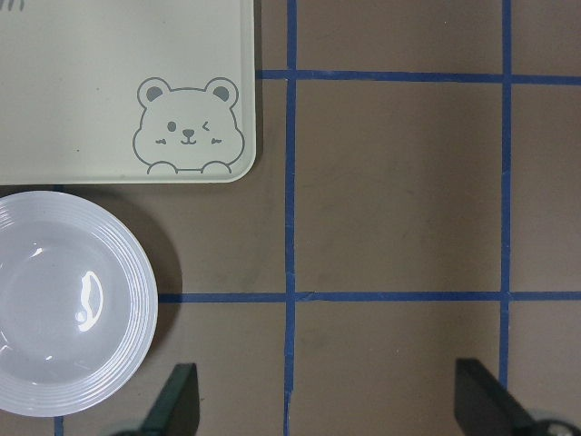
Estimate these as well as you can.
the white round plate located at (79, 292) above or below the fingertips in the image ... above
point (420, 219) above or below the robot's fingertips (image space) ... above
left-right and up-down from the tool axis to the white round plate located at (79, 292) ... 24 centimetres to the left; 5 centimetres down
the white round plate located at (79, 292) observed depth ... 44 centimetres
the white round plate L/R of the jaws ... left
